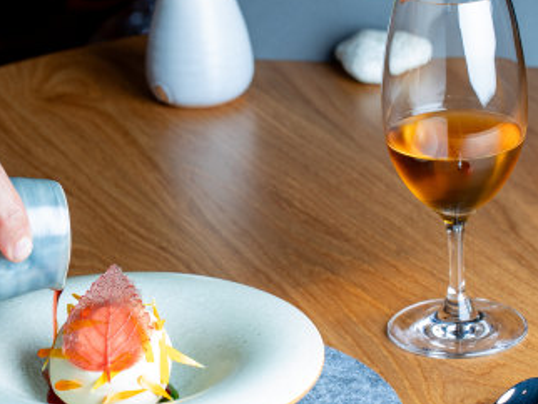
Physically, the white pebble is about 81 mm in length.
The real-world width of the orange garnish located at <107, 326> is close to 48 mm.
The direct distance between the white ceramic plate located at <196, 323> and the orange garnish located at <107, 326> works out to 88 mm.
